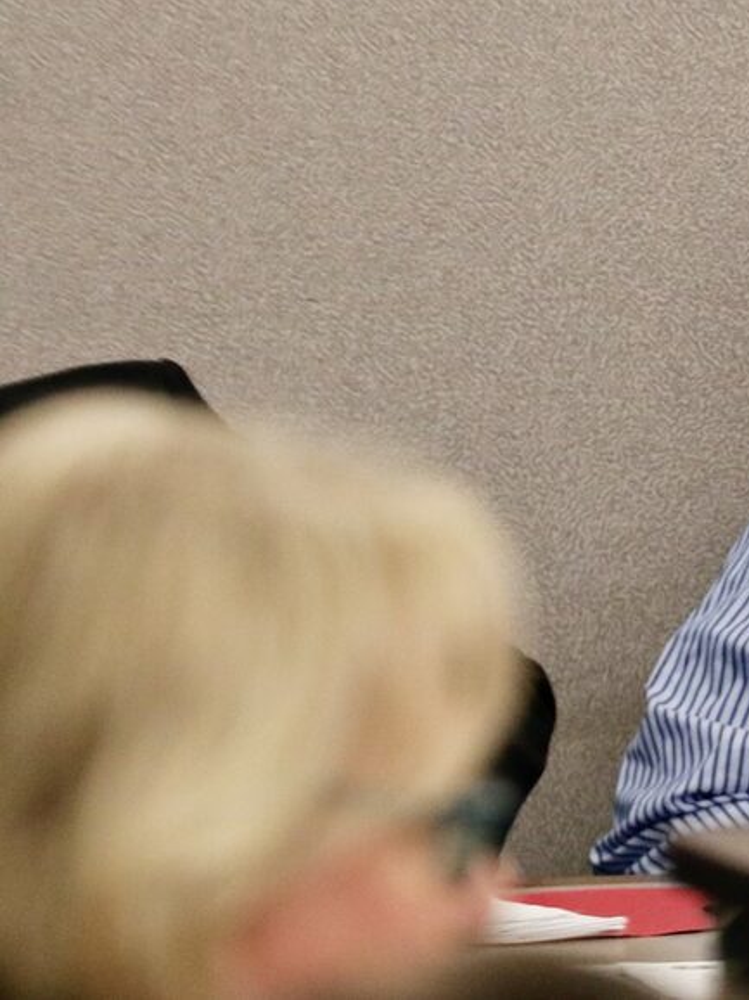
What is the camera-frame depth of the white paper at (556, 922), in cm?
335.7
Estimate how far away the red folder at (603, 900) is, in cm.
342.2
